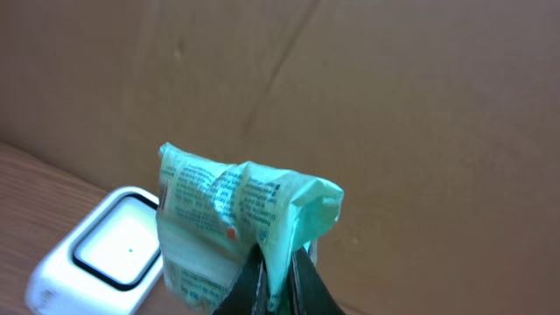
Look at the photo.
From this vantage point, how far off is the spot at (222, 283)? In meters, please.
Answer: Estimated at 0.108 m.
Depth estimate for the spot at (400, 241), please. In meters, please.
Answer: About 0.374 m from the camera.
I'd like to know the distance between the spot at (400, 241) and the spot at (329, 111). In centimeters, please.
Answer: The distance is about 20.6 cm.
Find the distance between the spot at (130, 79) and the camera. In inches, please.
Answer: Close to 12.6 in.
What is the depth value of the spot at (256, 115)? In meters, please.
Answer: Estimated at 0.318 m.
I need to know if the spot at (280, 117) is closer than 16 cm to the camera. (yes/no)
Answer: no
